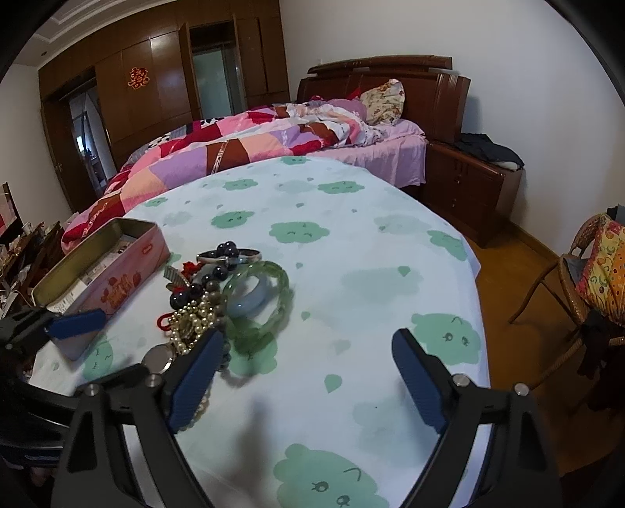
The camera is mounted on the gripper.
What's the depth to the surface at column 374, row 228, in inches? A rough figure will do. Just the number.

10

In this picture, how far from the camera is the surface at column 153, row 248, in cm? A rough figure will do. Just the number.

25

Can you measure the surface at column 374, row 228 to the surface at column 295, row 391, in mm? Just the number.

191

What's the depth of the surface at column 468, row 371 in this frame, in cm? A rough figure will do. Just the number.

12

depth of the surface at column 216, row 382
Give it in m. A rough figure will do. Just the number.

0.15

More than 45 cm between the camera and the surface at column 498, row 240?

Yes

